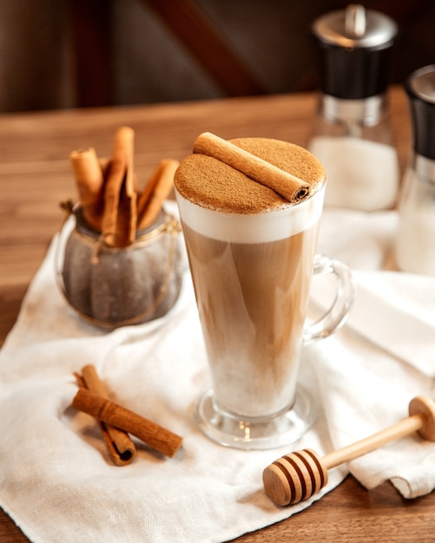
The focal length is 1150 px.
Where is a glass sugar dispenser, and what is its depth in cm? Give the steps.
Position in the image: (356, 108)
Endpoints: (351, 4), (359, 209)
Apparent size = √((359 - 351)² + (209 - 4)²) = 205 px
True size ≈ 14.3 cm
Depth = focal length × true size / apparent size = 1150 × 14.3 / 205 = 80.2 cm
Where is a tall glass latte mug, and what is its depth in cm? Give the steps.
Position in the image: (255, 291)
Endpoints: (250, 138), (260, 448)
Apparent size = √((260 - 250)² + (448 - 138)²) = 310 px
True size ≈ 16.1 cm
Depth = focal length × true size / apparent size = 1150 × 16.1 / 310 = 59.7 cm
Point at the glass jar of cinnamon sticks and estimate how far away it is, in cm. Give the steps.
Position in the image: (120, 241)
Endpoints: (116, 132), (121, 324)
Apparent size = √((121 - 116)² + (324 - 132)²) = 192 px
True size ≈ 11.7 cm
Depth = focal length × true size / apparent size = 1150 × 11.7 / 192 = 70.1 cm
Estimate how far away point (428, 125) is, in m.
0.689
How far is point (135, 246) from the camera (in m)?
0.696
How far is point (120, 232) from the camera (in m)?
0.690
